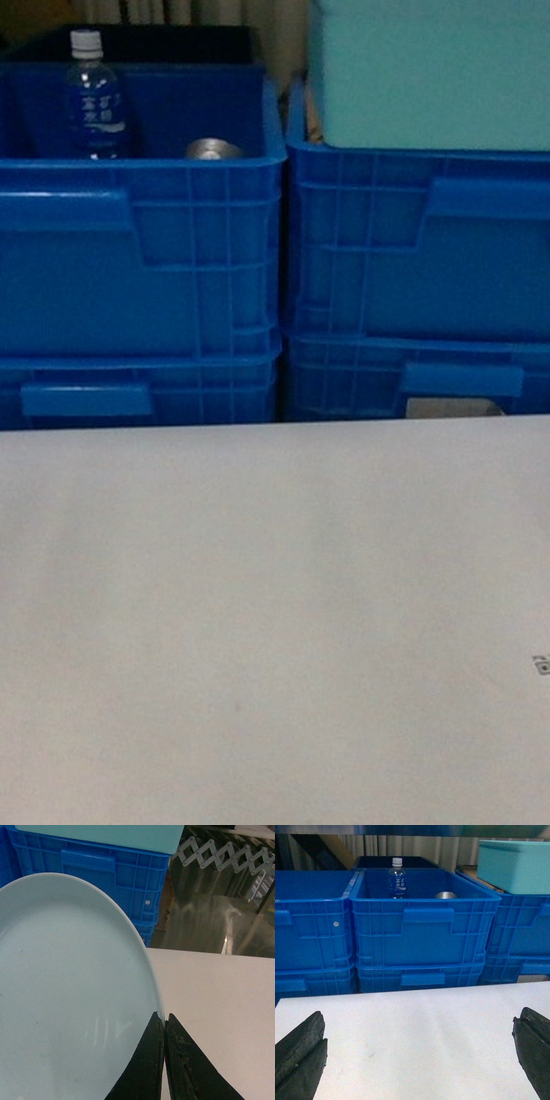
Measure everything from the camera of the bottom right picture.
viewer distance to the spot at pixel (342, 940) - 48.6 centimeters
the white table at (420, 1020) distance from viewpoint - 46.2 centimeters
measured depth of the spot at pixel (413, 907) - 46.8 centimeters
depth of the spot at pixel (376, 1001) - 50.3 centimeters
the spot at pixel (359, 907) depth from viewpoint - 45.8 centimeters
the spot at pixel (400, 1009) distance from viewpoint - 48.6 centimeters
the spot at pixel (382, 968) camera range - 52.9 centimeters
